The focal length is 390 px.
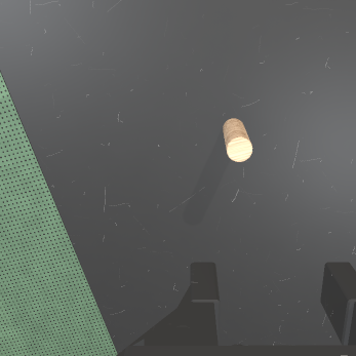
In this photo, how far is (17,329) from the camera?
5.403 ft

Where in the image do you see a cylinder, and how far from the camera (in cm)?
(237, 140), 33.8 cm

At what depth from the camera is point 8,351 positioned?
1692 millimetres

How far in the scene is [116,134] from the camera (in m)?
0.429

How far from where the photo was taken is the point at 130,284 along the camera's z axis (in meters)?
0.496

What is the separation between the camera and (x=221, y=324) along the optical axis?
0.509m

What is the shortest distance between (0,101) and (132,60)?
1072mm

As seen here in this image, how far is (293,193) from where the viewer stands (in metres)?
0.439

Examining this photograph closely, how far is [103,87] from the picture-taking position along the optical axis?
1.355ft

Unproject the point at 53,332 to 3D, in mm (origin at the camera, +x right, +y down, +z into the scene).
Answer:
(-514, 644, 1642)

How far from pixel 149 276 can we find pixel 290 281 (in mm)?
175

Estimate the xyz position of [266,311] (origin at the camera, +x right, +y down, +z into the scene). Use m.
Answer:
(0.113, 0.171, 0.497)

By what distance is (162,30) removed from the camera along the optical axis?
1.277 ft

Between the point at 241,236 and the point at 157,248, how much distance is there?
10.3cm
